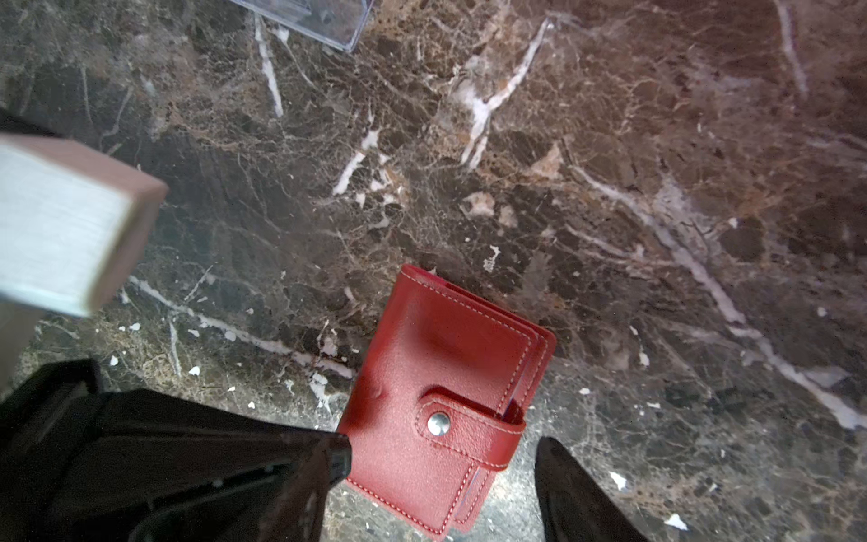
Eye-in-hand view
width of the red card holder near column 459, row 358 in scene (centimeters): 7.9
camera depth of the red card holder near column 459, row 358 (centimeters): 13.7
